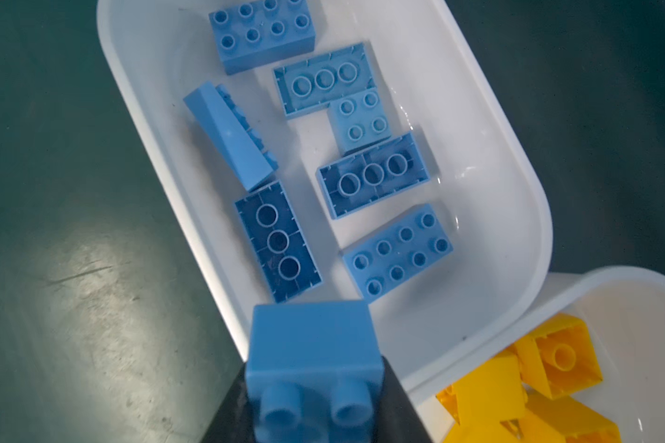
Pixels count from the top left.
**Dragging the yellow lego @ column 571, row 441 to the right in the image: away from the centre or toward the centre?**
Away from the centre.

**If the yellow lego @ column 571, row 441 were nudged slightly leftward in the image, would it get farther sideways from the blue brick @ column 265, row 211?**
No.

